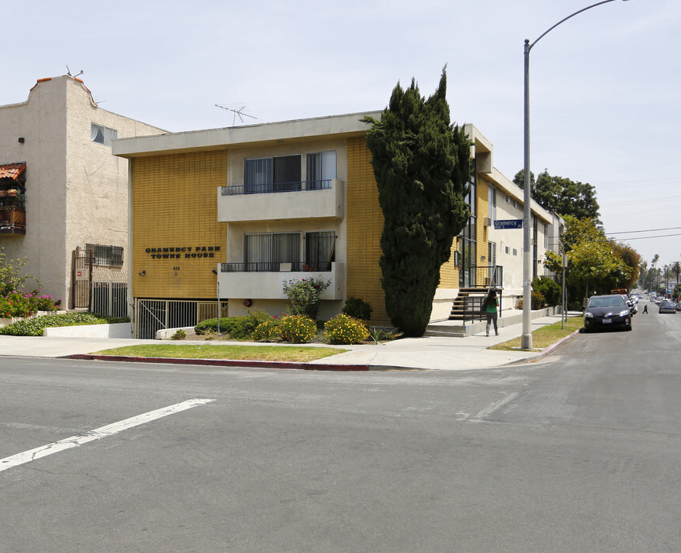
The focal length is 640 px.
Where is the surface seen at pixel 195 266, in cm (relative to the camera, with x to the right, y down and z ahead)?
(-578, -40, 2586)

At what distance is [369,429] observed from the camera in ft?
25.4

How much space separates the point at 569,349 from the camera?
61.6 ft

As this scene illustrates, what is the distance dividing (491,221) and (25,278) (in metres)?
21.3

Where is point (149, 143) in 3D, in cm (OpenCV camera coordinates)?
(-771, -539, 2620)

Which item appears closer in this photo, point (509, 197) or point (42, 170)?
point (42, 170)

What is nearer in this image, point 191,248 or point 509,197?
point 191,248

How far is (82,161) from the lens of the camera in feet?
94.5

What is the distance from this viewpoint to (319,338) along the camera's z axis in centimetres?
2032

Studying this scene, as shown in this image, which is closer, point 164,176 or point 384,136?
point 384,136

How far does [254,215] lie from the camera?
24.0 m

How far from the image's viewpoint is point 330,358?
1558cm

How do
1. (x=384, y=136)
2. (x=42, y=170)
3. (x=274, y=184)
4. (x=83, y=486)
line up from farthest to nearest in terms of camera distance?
(x=42, y=170) > (x=274, y=184) > (x=384, y=136) > (x=83, y=486)

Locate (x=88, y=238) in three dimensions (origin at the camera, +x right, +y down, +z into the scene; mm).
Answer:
(-11315, -1718, 29257)

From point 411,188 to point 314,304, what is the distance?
540cm

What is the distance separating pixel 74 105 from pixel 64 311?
9002mm

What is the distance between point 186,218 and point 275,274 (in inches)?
201

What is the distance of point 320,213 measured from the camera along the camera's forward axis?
75.8ft

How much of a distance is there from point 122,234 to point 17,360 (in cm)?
1487

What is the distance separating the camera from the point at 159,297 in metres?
26.7

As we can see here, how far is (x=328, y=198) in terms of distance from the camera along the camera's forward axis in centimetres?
2297

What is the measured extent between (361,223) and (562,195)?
176 feet

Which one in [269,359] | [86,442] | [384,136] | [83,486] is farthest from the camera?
[384,136]
